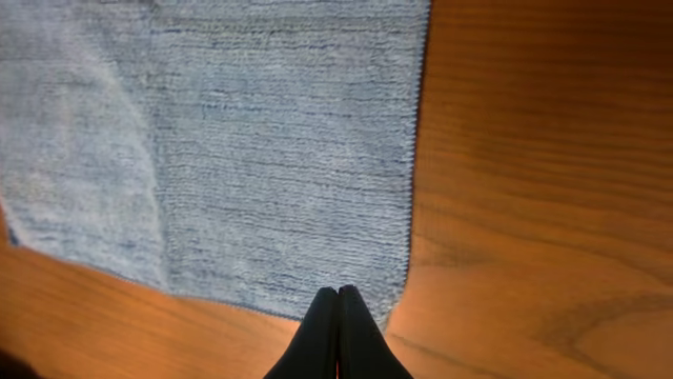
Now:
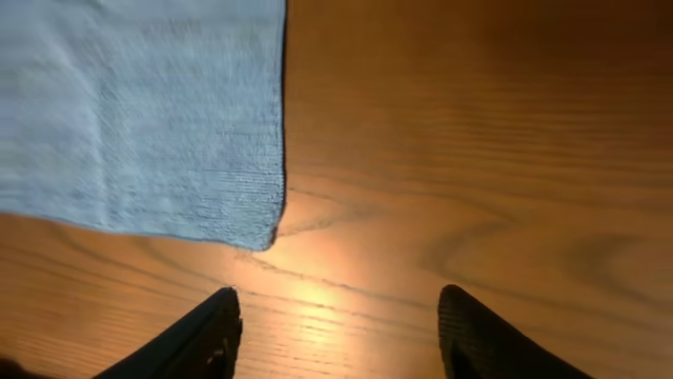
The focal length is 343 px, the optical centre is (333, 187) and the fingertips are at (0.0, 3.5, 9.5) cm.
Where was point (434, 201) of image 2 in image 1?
[576, 256]
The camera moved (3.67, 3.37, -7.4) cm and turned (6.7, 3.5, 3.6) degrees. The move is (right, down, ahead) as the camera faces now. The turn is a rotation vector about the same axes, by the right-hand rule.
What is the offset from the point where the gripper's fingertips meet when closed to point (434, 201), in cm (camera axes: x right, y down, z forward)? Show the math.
Match in image 1: (576, 256)
Lens distortion: small
With the camera's turn undone = (576, 256) rotated by (-6.7, -3.5, -3.6) degrees = (557, 280)
Shift in x = 557 − 434 = 123 px
Pixels from centre = 557 − 333 = 224 px
Depth = (focal length × move right − pixels from centre × move ahead) ÷ shift = (343 × 3.67 − 224 × (-7.4)) ÷ 123 = (1258.81 − (-1657.6)) ÷ 123 = 2916.41 ÷ 123 = 23.7 cm
Right of the camera = (x − centre x) × depth ÷ focal length = (434 − 333) × 23.7 ÷ 343 = 7.0 cm
Down from the camera = (y − centre y) × depth ÷ focal length = (201 − 187) × 23.7 ÷ 343 = 1.0 cm
Offset = (right, down, depth) − fingertips = (7.0, 1.0, 23.7) − (0.0, 3.5, 9.5) = (7.0, -2.5, 14.2) cm
Would the fingertips close on that exact spot? no
